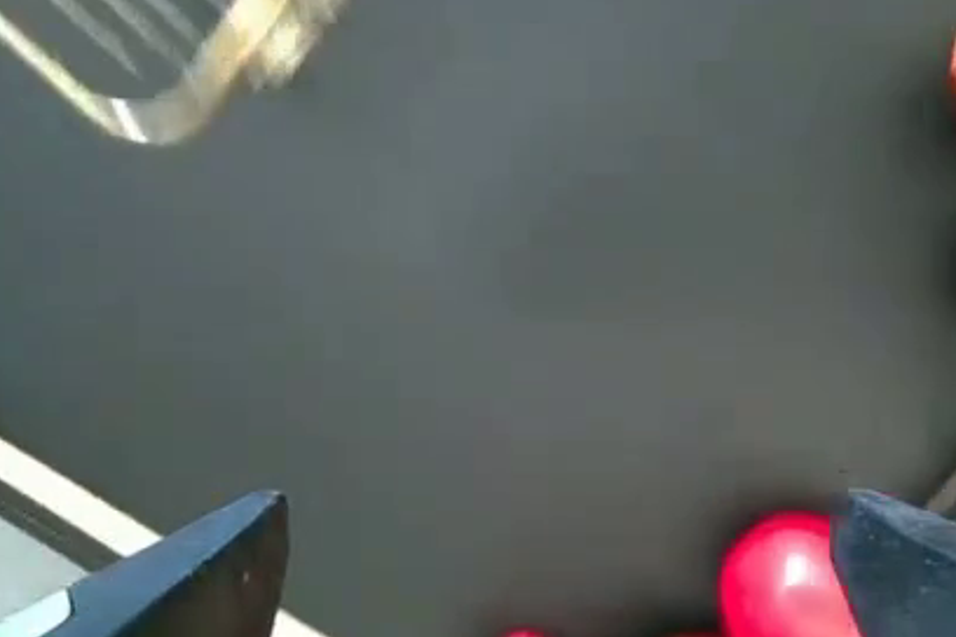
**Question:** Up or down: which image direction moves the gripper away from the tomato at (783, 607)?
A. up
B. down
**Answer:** A.

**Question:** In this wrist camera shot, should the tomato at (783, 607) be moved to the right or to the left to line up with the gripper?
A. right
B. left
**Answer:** B.

